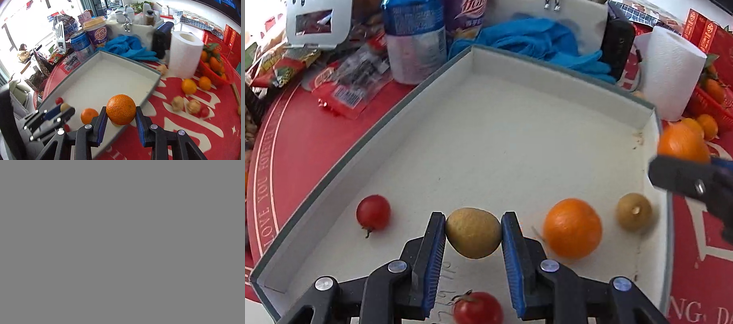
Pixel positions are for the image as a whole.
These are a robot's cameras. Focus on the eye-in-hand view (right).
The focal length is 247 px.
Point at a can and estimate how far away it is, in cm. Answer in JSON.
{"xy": [414, 34], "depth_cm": 20.4}
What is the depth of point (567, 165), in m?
0.180
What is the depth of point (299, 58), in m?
0.262
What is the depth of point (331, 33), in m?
0.213
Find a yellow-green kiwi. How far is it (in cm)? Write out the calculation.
Location: (473, 232)
Edges: (473, 207), (473, 259)
Size in the image = 259 - 207 = 52 px
Actual size ~ 2.4 cm
Depth = focal length * actual size / size in the image = 247 * 2.4 / 52 = 11.4 cm
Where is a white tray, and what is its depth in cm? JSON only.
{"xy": [518, 110], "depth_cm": 22.1}
